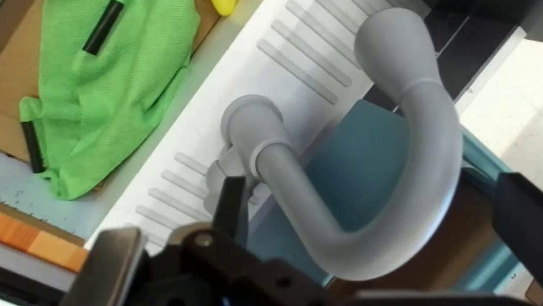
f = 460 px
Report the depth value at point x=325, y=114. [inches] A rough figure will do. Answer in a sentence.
Looking through the camera, point x=325, y=114 is about 15 inches away.
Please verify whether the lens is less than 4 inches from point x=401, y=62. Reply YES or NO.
NO
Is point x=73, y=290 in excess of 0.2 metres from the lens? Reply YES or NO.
NO
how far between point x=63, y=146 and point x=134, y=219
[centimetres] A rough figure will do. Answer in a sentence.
The 3D distance between point x=63, y=146 and point x=134, y=219 comes to 11 centimetres.
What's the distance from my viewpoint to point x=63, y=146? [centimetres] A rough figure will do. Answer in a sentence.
Measured from the camera, point x=63, y=146 is 43 centimetres away.
